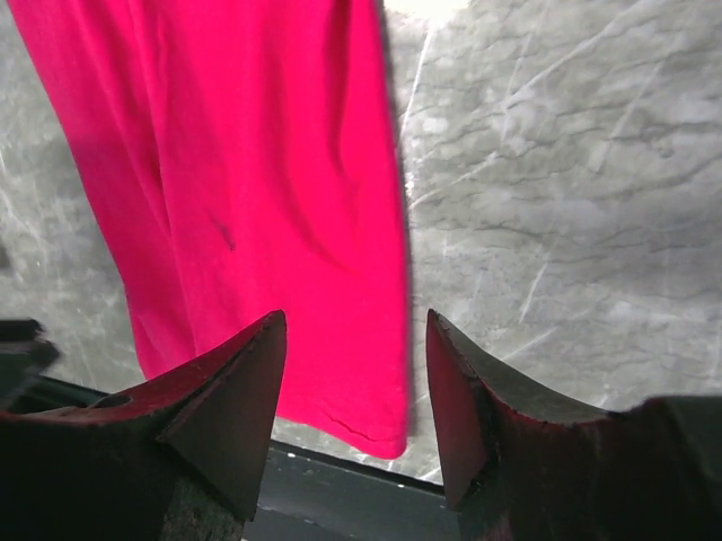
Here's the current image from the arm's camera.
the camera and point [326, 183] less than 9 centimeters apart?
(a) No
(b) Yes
(a)
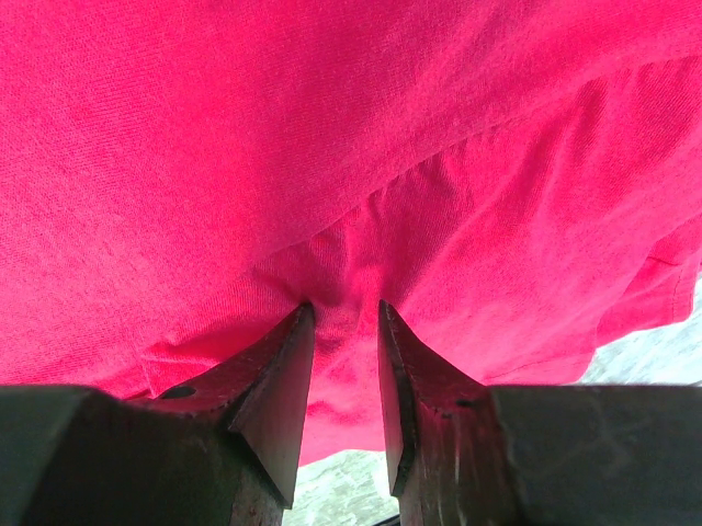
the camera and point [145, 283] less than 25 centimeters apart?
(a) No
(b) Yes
(b)
